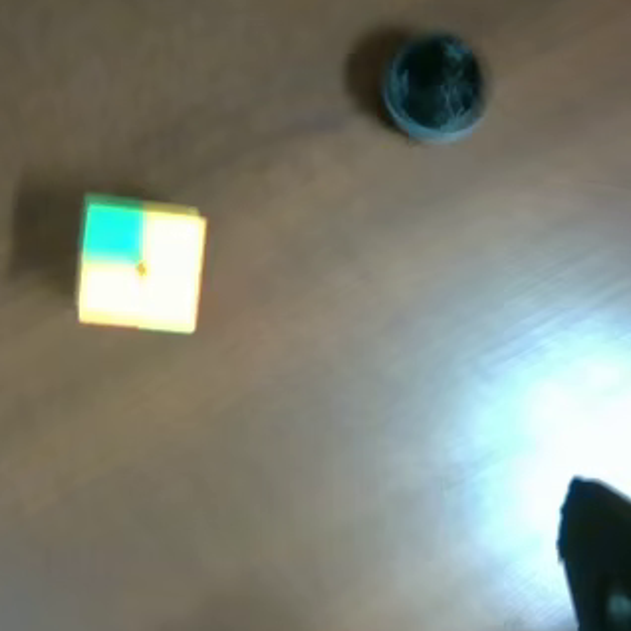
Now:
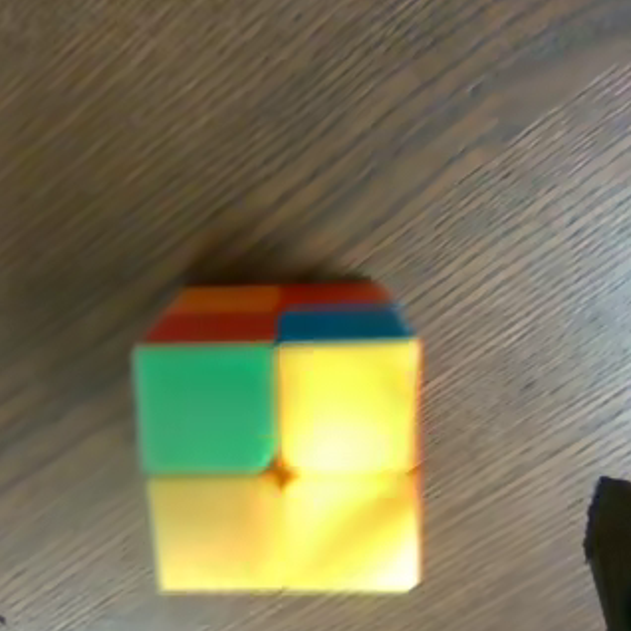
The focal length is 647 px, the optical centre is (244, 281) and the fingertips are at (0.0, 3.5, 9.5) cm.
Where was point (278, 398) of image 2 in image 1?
[145, 234]
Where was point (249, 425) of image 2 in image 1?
[131, 244]
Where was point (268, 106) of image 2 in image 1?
[158, 133]
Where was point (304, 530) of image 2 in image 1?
[148, 295]
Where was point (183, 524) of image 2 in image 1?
[96, 285]
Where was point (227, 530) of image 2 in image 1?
[115, 291]
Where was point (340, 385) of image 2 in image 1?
[172, 233]
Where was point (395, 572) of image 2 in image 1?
[186, 320]
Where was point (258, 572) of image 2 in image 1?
[127, 312]
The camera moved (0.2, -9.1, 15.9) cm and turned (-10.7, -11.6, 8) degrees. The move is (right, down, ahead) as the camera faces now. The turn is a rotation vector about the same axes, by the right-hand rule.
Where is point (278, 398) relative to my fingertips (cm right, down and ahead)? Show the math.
Match in image 1: (145, 234)
Lens distortion: small
Without the rotation = (145, 234) rotated by (10.7, 11.6, -8) degrees = (261, 116)
Parallax in y = 116 − 398 = -282 px
Pixels from centre = 116 − 281 = -165 px
Depth = (focal length × move down − pixels from centre × move ahead) / parallax = (647 × (-9.1) − (-165) × 15.9) / (-282) = (-5887.7 − (-2623.5)) / (-282) = -3264.2 / (-282) = 11.6 cm
Right of the camera = (x − centre x) × depth / focal length = (278 − 244) × 11.6 / 647 = 0.6 cm
Down from the camera = (y − centre y) × depth / focal length = (398 − 281) × 11.6 / 647 = 2.1 cm
Offset = (right, down, depth) − fingertips = (0.6, 2.1, 11.6) − (0.0, 3.5, 9.5) = (0.6, -1.4, 2.1) cm
Would closing now pinch that exact spot? no
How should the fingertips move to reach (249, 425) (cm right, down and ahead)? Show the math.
Match in image 1: (131, 244)
Lens distortion: small
Without the rotation = (131, 244) rotated by (10.7, 11.6, -8) degrees = (249, 129)
Parallax in y = 129 − 425 = -296 px
Pixels from centre = 129 − 281 = -152 px
Depth = (focal length × move down − pixels from centre × move ahead) / parallax = (647 × (-9.1) − (-152) × 15.9) / (-296) = (-5887.7 − (-2416.8)) / (-296) = -3470.9 / (-296) = 11.7 cm
Right of the camera = (x − centre x) × depth / focal length = (249 − 244) × 11.7 / 647 = 0.1 cm
Down from the camera = (y − centre y) × depth / focal length = (425 − 281) × 11.7 / 647 = 2.6 cm
Offset = (right, down, depth) − fingertips = (0.1, 2.6, 11.7) − (0.0, 3.5, 9.5) = (0.1, -0.9, 2.2) cm
Would closing now pinch that exact spot? no
